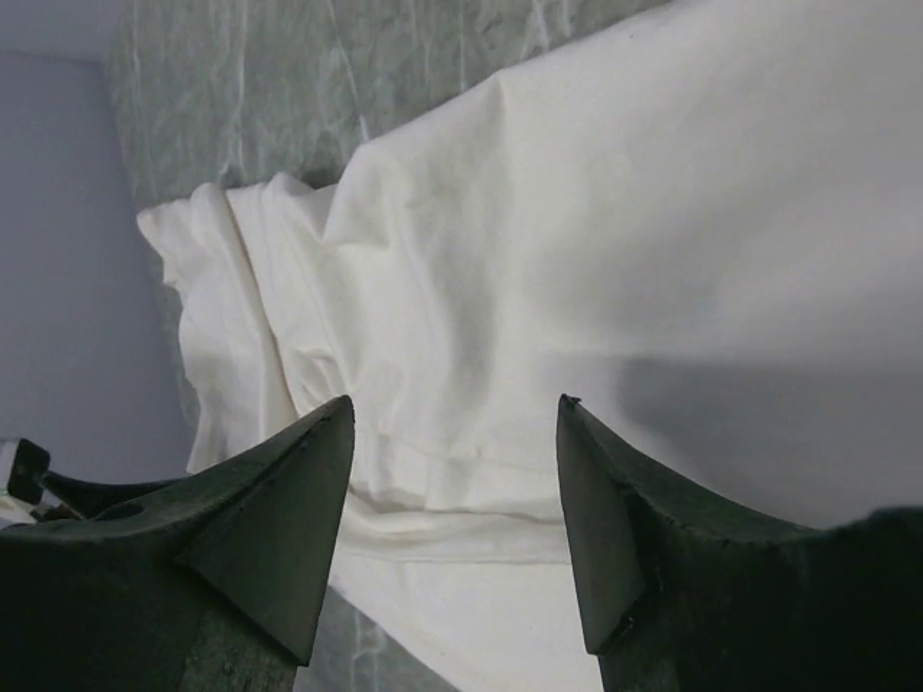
To grab the cloth at (658, 224), do I steer left or right? Format: JSON
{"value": "right"}
What's the remaining forward stroke to the cloth at (658, 224), in centimetres? Format: JSON
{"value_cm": 3.0}
